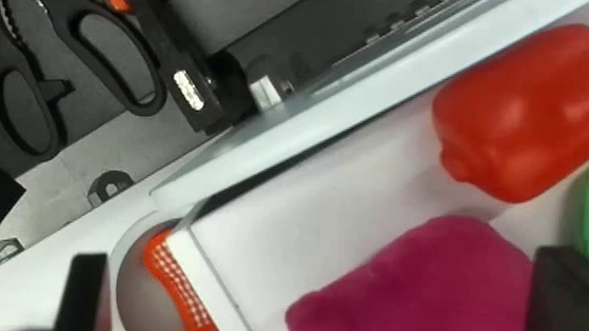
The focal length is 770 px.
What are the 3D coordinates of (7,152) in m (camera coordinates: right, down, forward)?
(-0.149, -0.007, 0.388)

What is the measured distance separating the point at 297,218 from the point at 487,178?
0.064 meters

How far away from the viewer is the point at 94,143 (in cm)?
110.1

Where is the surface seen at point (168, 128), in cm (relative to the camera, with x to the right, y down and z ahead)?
(-18.1, -5.4, 109.2)

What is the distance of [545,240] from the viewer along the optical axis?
0.248 m

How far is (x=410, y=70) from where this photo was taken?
7.75 inches

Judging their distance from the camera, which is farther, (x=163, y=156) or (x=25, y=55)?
(x=163, y=156)

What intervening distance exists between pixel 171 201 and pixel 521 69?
10.6cm

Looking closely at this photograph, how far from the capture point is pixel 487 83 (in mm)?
209

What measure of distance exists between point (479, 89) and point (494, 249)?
1.80 inches

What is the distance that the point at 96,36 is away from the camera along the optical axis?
37.4cm

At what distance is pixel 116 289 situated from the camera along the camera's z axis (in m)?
0.659

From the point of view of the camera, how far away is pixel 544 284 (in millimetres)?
164

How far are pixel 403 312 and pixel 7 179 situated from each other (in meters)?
0.250

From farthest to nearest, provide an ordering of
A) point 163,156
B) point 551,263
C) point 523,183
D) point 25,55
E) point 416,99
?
point 163,156, point 25,55, point 416,99, point 523,183, point 551,263

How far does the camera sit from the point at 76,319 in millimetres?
123

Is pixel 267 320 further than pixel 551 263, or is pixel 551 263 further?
pixel 267 320

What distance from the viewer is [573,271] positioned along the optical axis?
0.153 meters

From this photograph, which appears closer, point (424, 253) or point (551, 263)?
point (551, 263)

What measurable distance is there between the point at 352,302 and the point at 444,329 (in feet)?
0.082

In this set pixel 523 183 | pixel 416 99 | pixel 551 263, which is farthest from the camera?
pixel 416 99

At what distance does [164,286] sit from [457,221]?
0.495m

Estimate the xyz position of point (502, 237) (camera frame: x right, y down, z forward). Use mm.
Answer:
(57, 21, 227)
